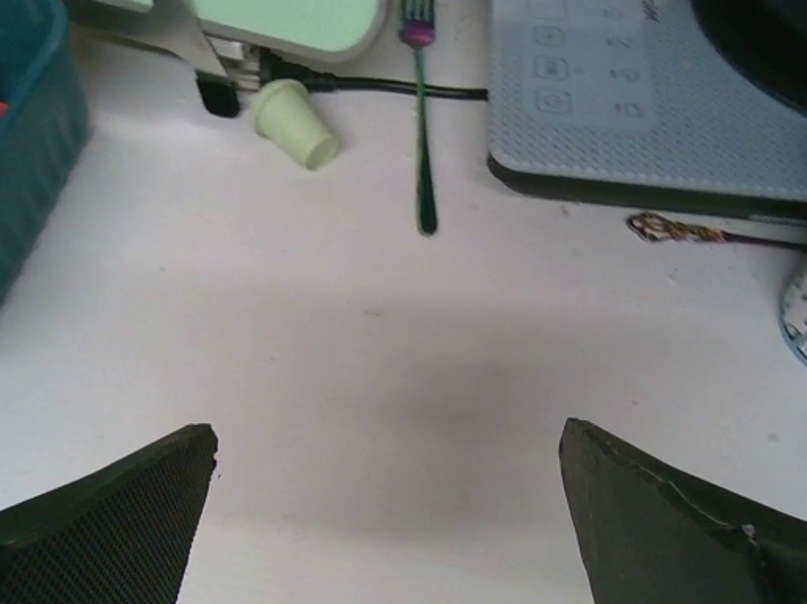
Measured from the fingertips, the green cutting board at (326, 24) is 24.6 centimeters away.
